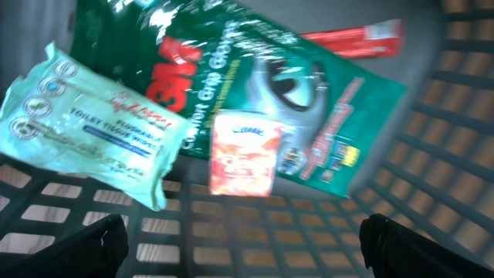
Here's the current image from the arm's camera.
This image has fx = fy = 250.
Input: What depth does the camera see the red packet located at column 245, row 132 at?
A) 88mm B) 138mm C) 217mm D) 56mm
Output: C)
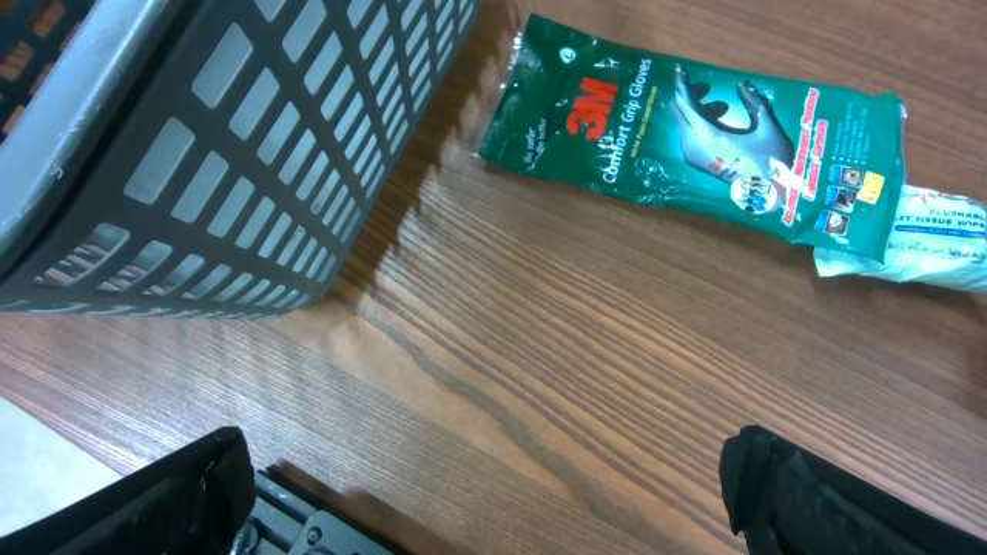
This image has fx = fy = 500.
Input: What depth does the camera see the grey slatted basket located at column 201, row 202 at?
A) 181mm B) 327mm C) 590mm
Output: A)
